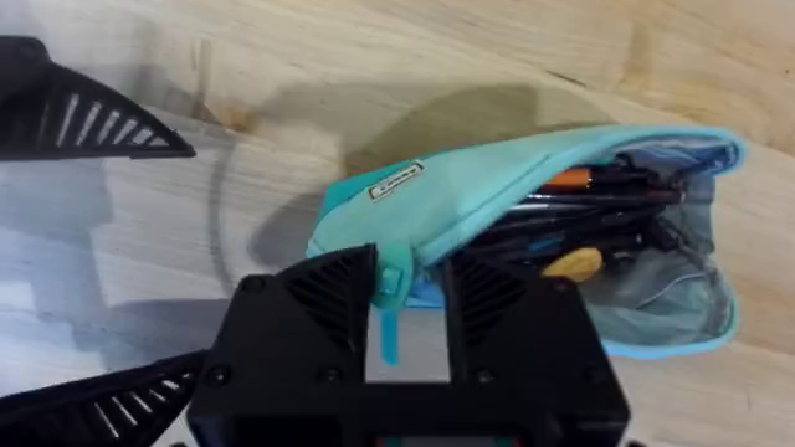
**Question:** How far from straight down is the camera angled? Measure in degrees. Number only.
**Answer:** 12

